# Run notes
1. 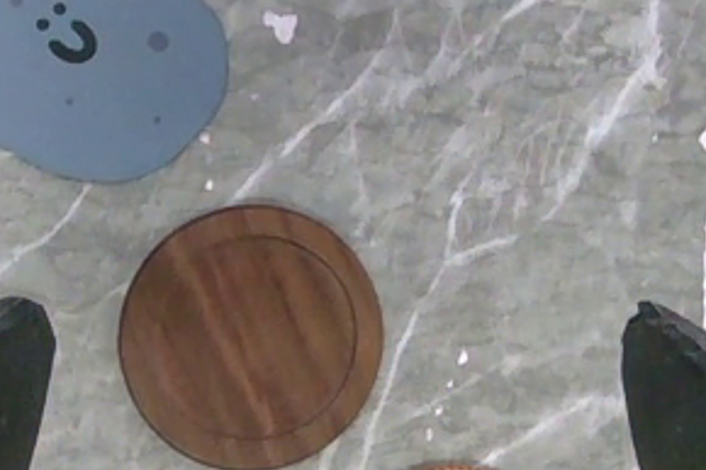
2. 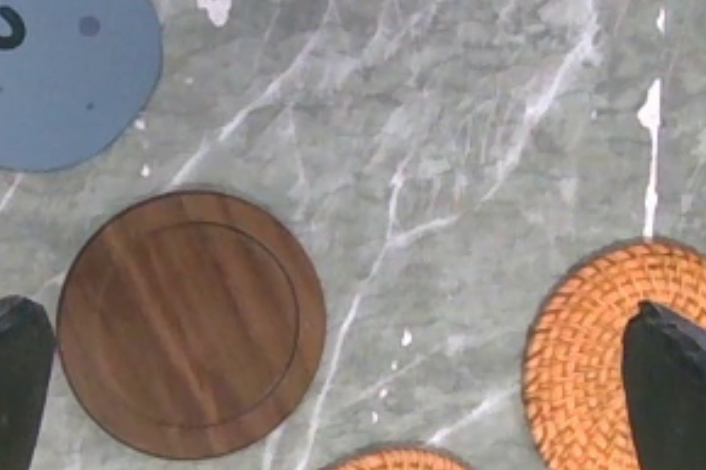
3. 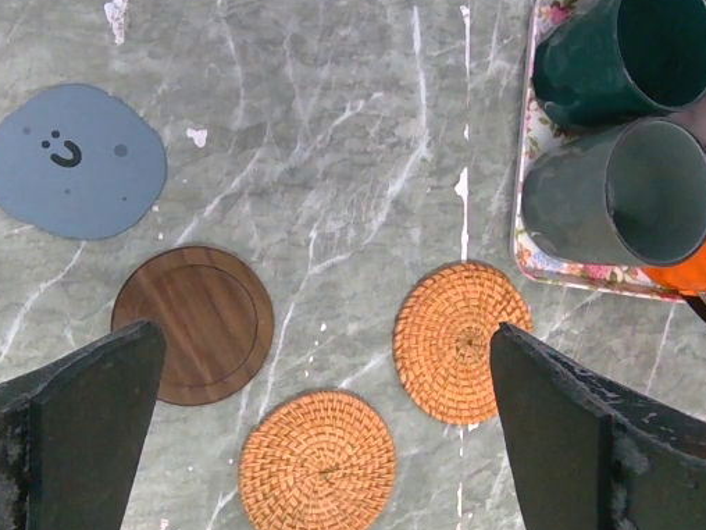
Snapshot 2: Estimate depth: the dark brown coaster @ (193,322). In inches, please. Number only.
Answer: 13.9
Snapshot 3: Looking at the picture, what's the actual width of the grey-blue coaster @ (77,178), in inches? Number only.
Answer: 3.3
